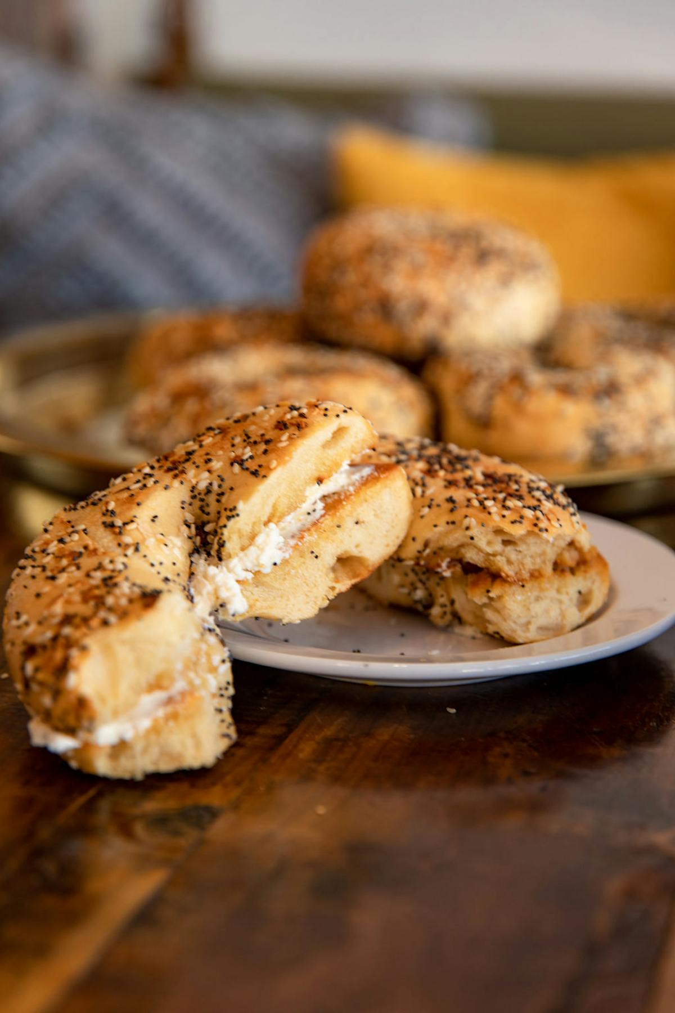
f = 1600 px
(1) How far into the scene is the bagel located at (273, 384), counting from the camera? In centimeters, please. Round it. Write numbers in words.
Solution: Fifty-nine centimetres
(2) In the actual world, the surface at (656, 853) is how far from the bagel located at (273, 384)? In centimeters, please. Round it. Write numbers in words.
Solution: Twenty-nine centimetres
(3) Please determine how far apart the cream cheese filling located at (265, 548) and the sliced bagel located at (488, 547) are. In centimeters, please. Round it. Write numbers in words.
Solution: Six centimetres
